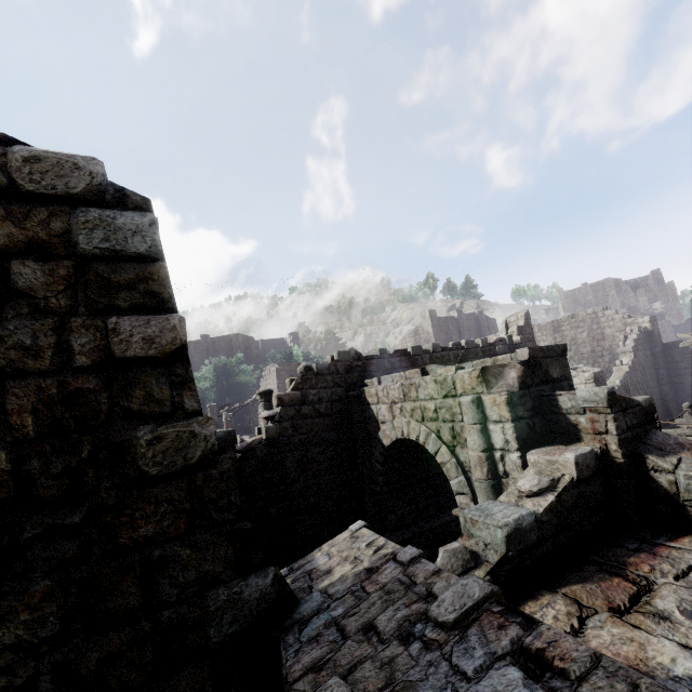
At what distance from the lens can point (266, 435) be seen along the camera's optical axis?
9.19 m

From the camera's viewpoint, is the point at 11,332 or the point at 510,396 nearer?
the point at 11,332

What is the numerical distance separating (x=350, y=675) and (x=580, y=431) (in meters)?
5.46

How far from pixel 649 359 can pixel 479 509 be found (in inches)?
1024

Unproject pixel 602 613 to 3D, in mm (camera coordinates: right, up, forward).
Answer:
(2674, -2787, 3604)

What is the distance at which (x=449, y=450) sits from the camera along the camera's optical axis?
7297 millimetres

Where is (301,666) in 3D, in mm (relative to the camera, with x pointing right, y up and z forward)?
(-297, -2119, 2287)

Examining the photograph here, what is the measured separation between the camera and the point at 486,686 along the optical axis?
1.51m

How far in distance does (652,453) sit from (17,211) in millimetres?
8170

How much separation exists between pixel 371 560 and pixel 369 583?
43 cm

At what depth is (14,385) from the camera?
2.52 meters

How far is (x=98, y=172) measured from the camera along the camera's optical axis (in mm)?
3023

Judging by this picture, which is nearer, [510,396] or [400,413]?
[510,396]

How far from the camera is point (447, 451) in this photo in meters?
7.21

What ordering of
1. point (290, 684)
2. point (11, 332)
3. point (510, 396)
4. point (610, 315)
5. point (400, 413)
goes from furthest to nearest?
1. point (610, 315)
2. point (400, 413)
3. point (510, 396)
4. point (11, 332)
5. point (290, 684)

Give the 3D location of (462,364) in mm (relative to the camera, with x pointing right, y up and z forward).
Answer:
(3084, -502, 9180)

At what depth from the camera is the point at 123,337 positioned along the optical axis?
2.85m

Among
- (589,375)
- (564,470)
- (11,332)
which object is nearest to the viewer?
(11,332)

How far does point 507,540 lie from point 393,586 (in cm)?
235

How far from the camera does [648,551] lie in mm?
4539

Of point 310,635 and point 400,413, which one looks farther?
point 400,413

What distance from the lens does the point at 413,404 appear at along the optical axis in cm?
822

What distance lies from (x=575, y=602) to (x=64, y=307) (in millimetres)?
5824
